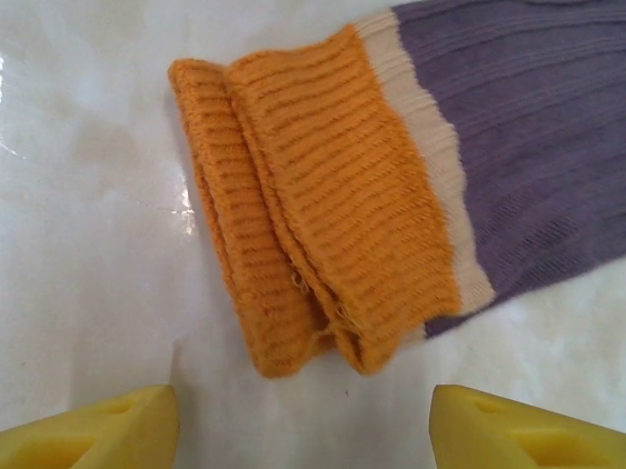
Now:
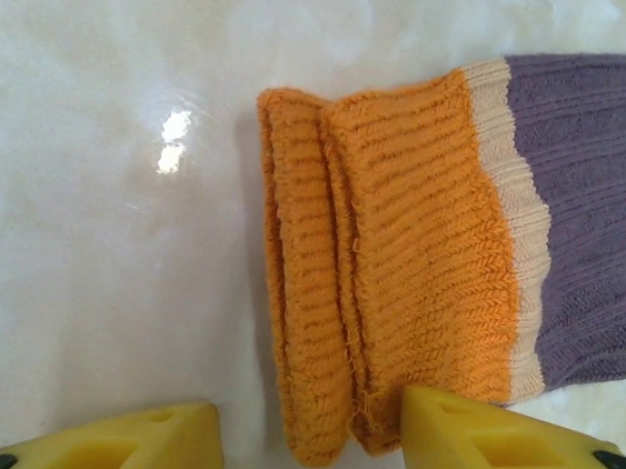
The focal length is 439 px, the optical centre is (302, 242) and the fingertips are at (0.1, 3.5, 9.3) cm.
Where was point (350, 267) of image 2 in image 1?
[274, 200]
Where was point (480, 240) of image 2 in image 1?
[396, 166]
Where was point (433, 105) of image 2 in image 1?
[330, 57]
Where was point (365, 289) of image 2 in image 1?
[293, 218]
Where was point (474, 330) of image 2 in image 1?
[409, 246]
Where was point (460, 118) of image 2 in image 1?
[359, 65]
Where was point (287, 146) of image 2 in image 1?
[194, 102]
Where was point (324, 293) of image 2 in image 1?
[257, 224]
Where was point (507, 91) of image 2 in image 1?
[399, 36]
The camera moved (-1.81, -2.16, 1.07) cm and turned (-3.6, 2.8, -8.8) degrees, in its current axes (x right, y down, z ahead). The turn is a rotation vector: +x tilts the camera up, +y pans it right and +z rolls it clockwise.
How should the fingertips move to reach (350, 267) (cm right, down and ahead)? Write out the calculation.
Same point in image 1: (274, 200)
Lens distortion: small
Without the rotation = (274, 200) rotated by (3.6, -2.8, 8.8) degrees = (261, 166)
Disparity in y = 166 - 267 = -101 px
Pixels from centre = 166 - 242 = -76 px
Depth = (focal length · move down - pixels from centre · move ahead) / disparity = (439 · (-2.16) - (-76) · 1.07) / (-101) = (-948.24 - (-81.32)) / (-101) = -866.92 / (-101) = 8.6 cm
Right of the camera = (x - centre x) · depth / focal length = (350 - 302) · 8.6 / 439 = 0.9 cm
Down from the camera = (y - centre y) · depth / focal length = (267 - 242) · 8.6 / 439 = 0.5 cm
From the fingertips = (right, down, depth) - fingertips = (0.9, 0.5, 8.6) - (0.1, 3.5, 9.3) = (0.8, -3.0, -0.7) cm
Between the fingers? no
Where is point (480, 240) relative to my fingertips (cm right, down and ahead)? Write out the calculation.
Same point in image 1: (396, 166)
Lens distortion: small
Without the rotation = (396, 166) rotated by (3.6, -2.8, 8.8) degrees = (387, 152)
Disparity in x = 387 - 480 = -93 px
Pixels from centre = 387 - 302 = 85 px
Depth = (focal length · move right - pixels from centre · move ahead) / disparity = (439 · (-1.81) - 85 · 1.07) / (-93) = (-794.59 - 90.95) / (-93) = -885.54 / (-93) = 9.5 cm
Right of the camera = (x - centre x) · depth / focal length = (480 - 302) · 9.5 / 439 = 3.9 cm
Down from the camera = (y - centre y) · depth / focal length = (240 - 242) · 9.5 / 439 = 0.0 cm
From the fingertips = (right, down, depth) - fingertips = (3.9, 0.0, 9.5) - (0.1, 3.5, 9.3) = (3.8, -3.5, 0.2) cm
Between the fingers? no
